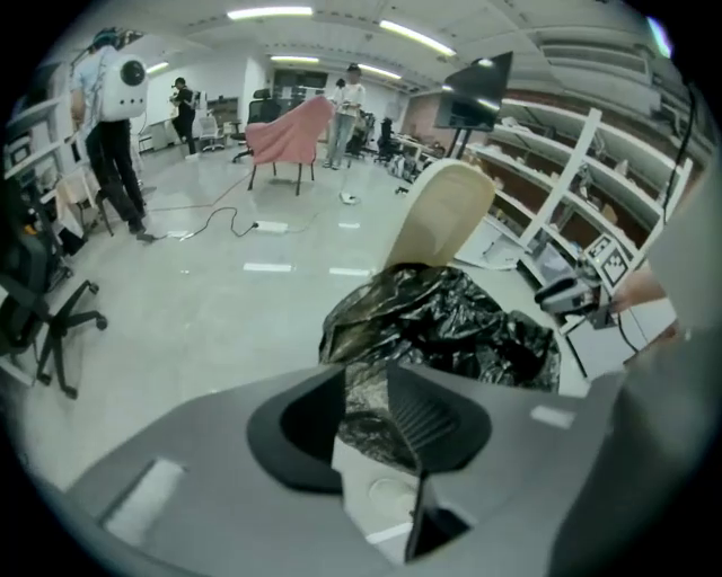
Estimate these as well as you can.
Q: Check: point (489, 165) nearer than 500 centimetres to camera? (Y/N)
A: Y.
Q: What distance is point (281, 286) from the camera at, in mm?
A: Approx. 746 millimetres.
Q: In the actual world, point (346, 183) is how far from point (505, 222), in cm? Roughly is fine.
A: Approx. 255 centimetres.
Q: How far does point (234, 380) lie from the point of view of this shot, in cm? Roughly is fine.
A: Approx. 44 centimetres.
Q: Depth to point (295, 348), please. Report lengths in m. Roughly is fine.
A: Approx. 0.58 metres.
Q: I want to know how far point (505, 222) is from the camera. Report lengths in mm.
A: Approx. 2193 millimetres.
